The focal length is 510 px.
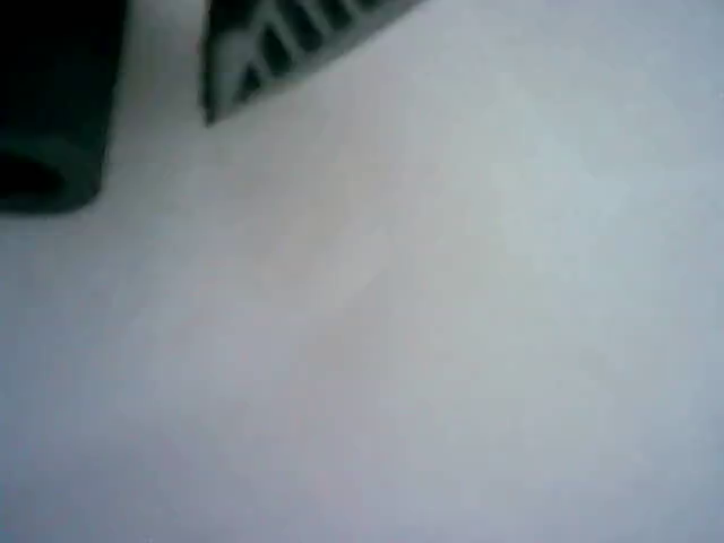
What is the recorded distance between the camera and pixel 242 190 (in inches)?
4.62

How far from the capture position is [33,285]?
120mm

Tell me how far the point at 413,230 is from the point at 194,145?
0.053 meters

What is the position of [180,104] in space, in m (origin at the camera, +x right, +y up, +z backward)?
(-0.043, 0.037, -0.112)

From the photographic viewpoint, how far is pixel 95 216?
11.7 centimetres

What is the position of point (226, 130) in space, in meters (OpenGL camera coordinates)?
(-0.033, 0.031, -0.114)

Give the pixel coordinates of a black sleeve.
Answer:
[50, 106]

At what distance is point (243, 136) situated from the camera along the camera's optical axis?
0.375 ft

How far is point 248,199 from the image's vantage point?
118mm

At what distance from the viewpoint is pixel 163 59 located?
11.0cm

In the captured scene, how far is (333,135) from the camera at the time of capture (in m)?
0.115

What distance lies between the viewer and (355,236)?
4.76 inches
